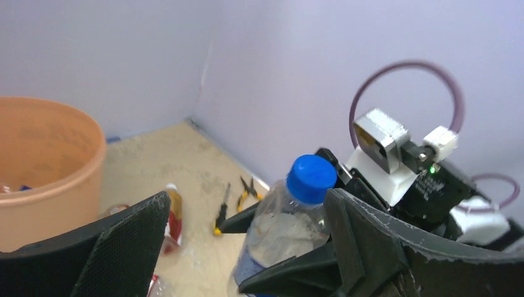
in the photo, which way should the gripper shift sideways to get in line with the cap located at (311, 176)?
Right.
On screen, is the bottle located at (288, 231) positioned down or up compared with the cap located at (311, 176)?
Down.
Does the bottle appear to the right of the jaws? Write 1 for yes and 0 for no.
1
